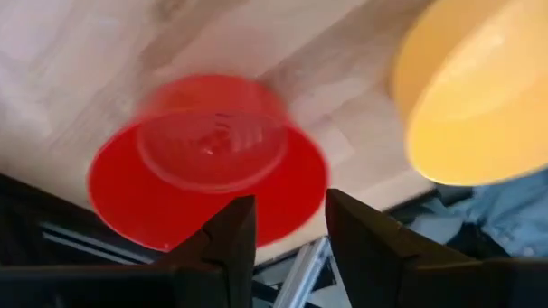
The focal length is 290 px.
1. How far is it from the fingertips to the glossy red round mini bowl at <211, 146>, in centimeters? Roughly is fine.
9 centimeters.
